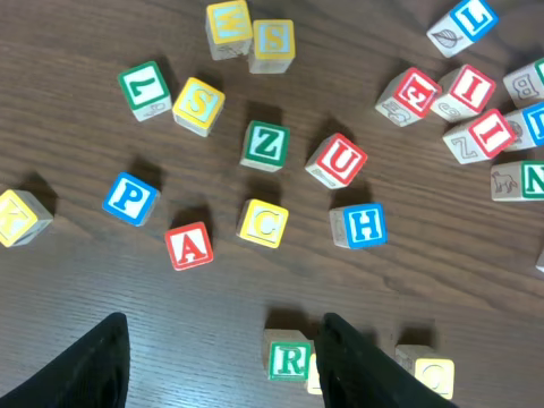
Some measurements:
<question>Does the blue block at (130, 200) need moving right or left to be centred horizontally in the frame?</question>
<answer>Right</answer>
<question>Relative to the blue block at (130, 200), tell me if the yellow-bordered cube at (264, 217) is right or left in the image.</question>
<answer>Right</answer>
